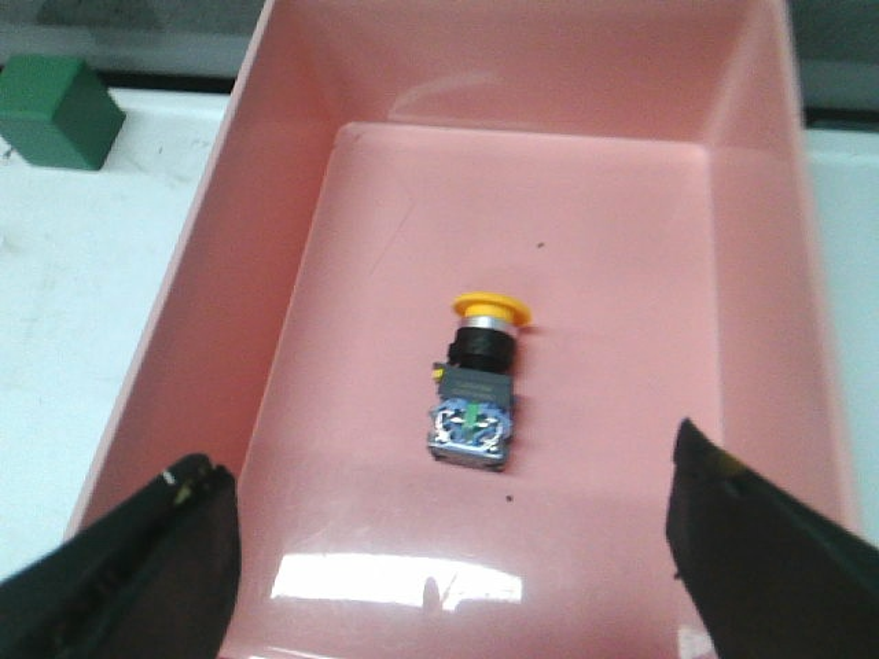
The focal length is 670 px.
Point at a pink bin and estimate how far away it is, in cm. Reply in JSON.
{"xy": [591, 158], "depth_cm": 38.6}
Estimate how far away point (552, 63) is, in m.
0.35
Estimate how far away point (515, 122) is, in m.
0.39
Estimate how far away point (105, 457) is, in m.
0.23
